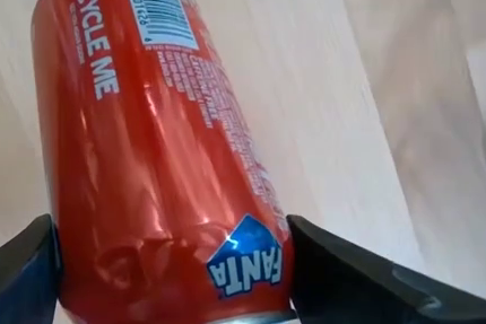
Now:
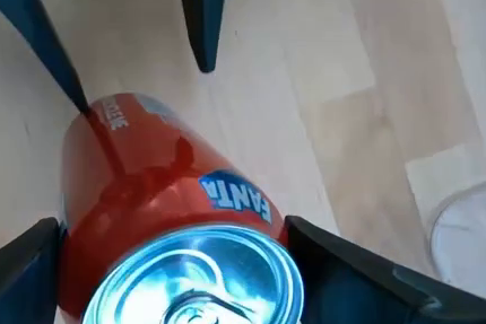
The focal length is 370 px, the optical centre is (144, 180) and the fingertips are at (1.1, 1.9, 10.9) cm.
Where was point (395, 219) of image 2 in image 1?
[449, 113]
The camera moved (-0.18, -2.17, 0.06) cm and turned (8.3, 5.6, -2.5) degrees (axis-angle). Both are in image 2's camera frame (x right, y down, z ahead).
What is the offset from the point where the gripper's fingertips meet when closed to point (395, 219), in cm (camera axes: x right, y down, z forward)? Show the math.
Match in image 1: (449, 113)
Lens distortion: small
With the camera's turn undone = (449, 113) rotated by (-8.3, -5.6, 2.5) degrees = (391, 182)
Disparity in y = 182 − 219 = -37 px
Pixels from centre = 182 − 180 = 2 px
Depth = (focal length × move down − pixels from centre × move ahead) ÷ disparity = (370 × (-2.17) − 2 × 0.06) ÷ (-37) = (-802.9 − 0.12) ÷ (-37) = -803.02 ÷ (-37) = 21.7 cm
Right of the camera ≈ 14.9 cm
Down from the camera ≈ 2.3 cm
Offset = (right, down, depth) − fingertips = (14.9, 2.3, 21.7) − (1.1, 1.9, 10.9) = (13.8, 0.4, 10.8) cm
Would closing now pinch that exact spot? no
